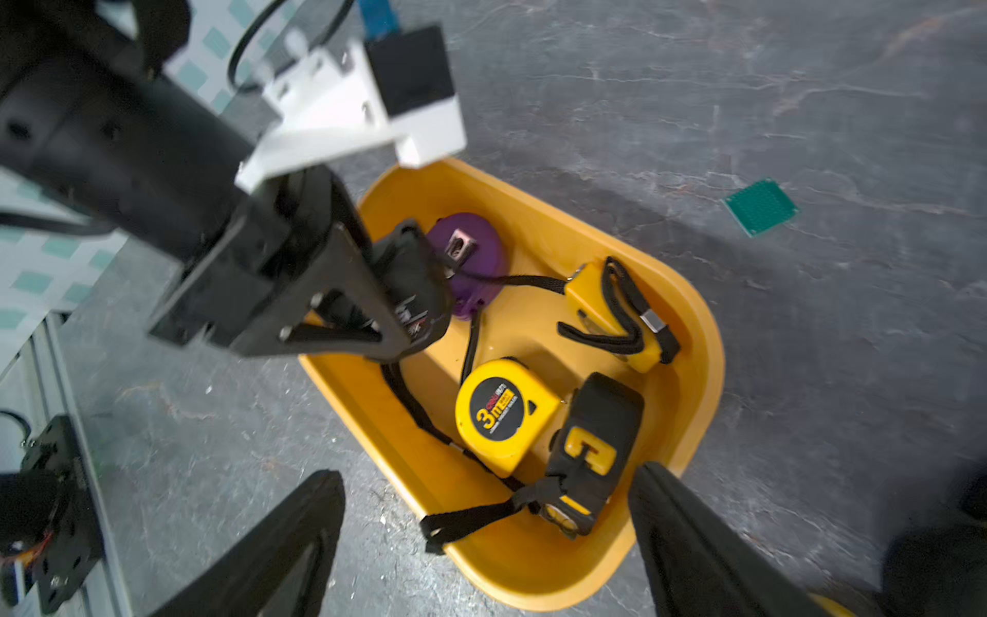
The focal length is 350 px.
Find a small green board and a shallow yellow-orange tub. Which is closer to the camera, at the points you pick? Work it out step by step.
Small green board: at (762, 206), depth ≈ 21.9 cm
Shallow yellow-orange tub: at (536, 570), depth ≈ 16.1 cm
Comparison: 16.1 < 21.9
Answer: shallow yellow-orange tub
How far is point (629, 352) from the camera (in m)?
0.172
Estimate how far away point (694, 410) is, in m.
0.149
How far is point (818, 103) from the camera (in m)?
0.226
